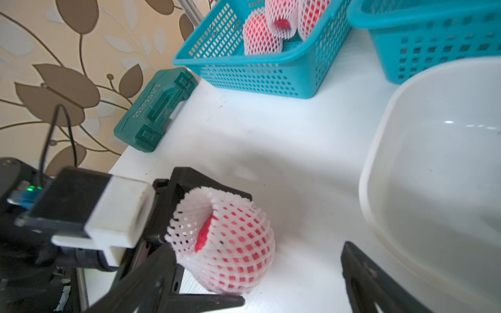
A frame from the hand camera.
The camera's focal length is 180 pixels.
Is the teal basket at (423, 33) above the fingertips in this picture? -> Yes.
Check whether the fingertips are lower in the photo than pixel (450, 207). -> Yes.
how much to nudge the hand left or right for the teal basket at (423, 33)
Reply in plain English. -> Measured left/right from the fingertips, the teal basket at (423, 33) sits 15 centimeters to the right.
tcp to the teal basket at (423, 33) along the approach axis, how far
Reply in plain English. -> The forward distance from the fingertips along the gripper's pointing direction to the teal basket at (423, 33) is 12 centimeters.
